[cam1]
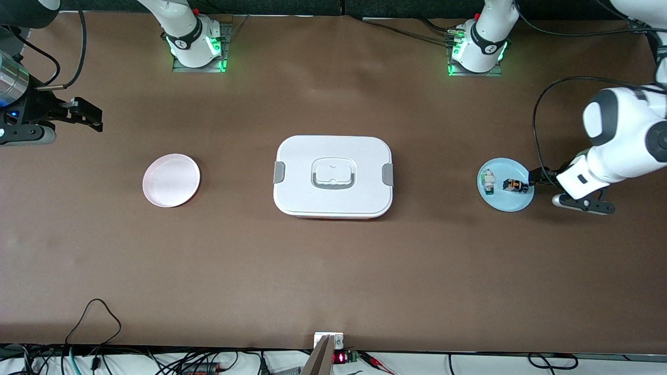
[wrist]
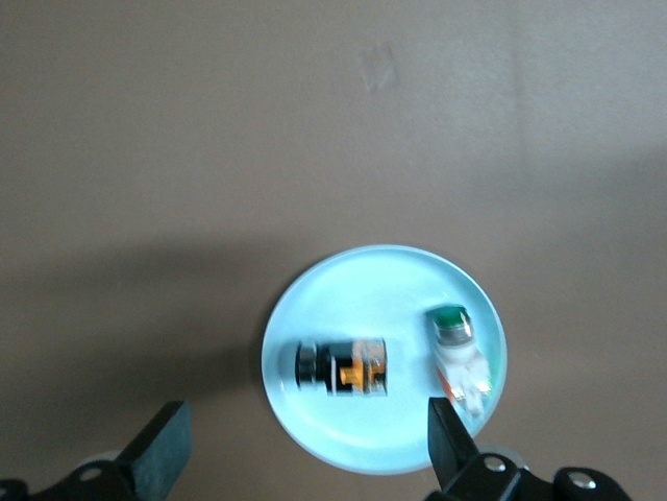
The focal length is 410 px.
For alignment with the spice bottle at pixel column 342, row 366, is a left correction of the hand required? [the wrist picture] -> No.
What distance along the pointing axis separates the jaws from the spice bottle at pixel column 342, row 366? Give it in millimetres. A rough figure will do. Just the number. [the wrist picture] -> 123
